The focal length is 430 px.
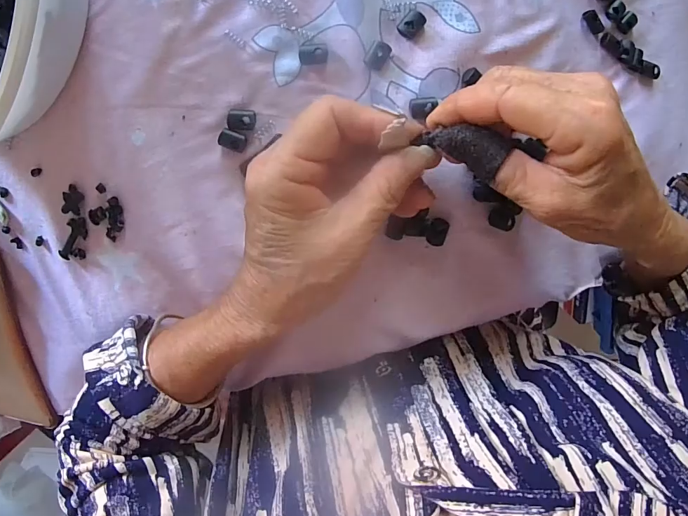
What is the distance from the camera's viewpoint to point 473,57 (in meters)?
0.206

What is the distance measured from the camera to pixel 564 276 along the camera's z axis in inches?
10.55

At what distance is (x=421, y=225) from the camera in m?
0.244

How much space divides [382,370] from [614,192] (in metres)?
0.182

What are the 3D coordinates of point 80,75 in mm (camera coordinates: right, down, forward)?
(-151, -99, 195)

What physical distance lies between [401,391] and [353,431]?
0.129ft

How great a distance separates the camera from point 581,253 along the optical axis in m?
0.262

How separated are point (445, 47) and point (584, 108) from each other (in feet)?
0.313

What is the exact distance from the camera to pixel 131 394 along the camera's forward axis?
0.713 feet

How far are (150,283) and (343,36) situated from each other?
0.602ft

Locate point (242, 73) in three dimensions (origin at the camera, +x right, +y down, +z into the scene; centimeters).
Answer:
(-5.4, -9.6, 20.8)

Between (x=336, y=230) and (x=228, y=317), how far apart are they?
0.071 meters

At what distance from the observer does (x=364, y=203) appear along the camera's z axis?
18.6 centimetres

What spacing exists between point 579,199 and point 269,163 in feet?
0.427

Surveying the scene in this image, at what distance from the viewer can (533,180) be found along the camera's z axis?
0.166 meters

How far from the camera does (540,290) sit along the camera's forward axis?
270 mm

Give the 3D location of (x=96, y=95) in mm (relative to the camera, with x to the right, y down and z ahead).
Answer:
(-139, -87, 200)

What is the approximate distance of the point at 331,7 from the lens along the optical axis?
0.195 metres
